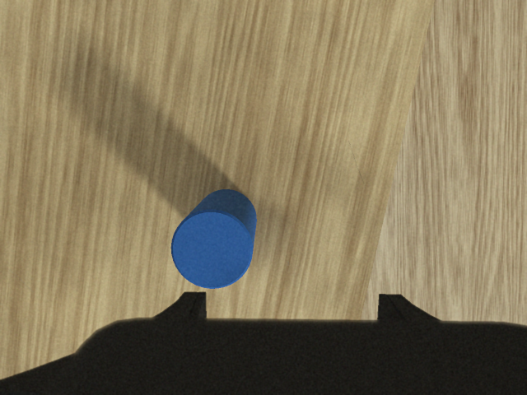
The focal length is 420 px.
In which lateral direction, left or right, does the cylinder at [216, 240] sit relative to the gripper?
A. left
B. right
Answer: A. left
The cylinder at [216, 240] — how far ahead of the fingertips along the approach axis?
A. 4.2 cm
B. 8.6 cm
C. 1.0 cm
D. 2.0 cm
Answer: A. 4.2 cm
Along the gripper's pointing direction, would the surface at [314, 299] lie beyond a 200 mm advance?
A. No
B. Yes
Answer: A. No
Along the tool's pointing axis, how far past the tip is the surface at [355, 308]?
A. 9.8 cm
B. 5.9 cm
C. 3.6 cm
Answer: A. 9.8 cm
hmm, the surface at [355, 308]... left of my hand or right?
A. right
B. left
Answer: A. right
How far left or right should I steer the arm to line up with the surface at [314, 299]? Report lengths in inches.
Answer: right 0.7 in
